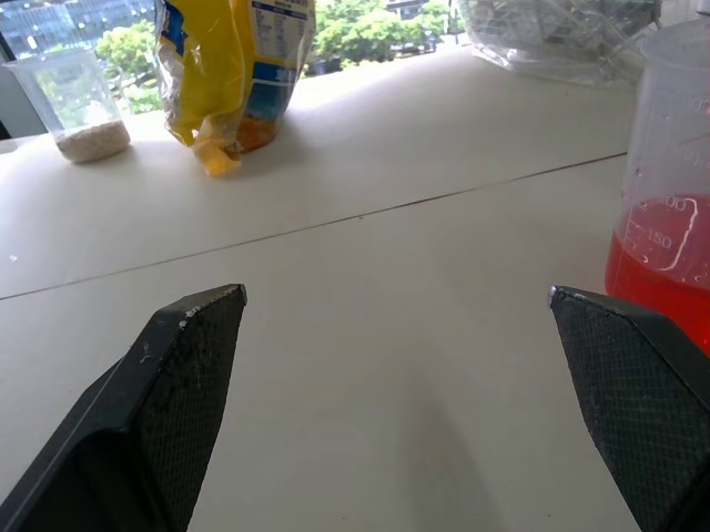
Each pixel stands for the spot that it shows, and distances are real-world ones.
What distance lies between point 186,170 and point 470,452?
32.4 centimetres

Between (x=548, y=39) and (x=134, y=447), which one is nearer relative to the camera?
(x=134, y=447)

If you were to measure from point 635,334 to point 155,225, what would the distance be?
0.964 feet

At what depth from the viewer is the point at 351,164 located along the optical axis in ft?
1.033

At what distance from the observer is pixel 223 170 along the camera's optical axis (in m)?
0.349

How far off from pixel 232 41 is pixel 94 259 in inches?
7.35

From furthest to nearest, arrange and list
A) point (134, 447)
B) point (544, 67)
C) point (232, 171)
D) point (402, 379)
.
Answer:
point (544, 67) → point (232, 171) → point (402, 379) → point (134, 447)

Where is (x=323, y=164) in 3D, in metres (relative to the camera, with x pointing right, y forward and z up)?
(-0.023, 0.323, 0.077)

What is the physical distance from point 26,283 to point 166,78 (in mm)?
196

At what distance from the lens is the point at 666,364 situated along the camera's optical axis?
0.206 ft

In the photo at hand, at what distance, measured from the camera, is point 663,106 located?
143mm

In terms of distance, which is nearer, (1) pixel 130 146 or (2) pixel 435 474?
(2) pixel 435 474

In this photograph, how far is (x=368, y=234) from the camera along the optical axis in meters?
0.238

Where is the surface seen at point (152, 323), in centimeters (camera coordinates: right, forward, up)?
(-3.4, 7.3, -0.9)

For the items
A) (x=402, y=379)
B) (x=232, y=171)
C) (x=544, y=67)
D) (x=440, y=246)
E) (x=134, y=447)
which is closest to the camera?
(x=134, y=447)

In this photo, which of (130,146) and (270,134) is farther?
(130,146)

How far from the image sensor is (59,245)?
29.9 centimetres

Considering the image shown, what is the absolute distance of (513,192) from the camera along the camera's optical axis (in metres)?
0.252

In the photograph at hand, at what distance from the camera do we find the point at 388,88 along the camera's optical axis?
46.2 cm

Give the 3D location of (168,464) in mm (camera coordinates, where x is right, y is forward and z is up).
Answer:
(-27, 63, -29)

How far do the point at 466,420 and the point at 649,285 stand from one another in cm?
7.4

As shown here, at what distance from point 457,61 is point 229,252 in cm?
38.9

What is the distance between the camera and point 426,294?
191mm
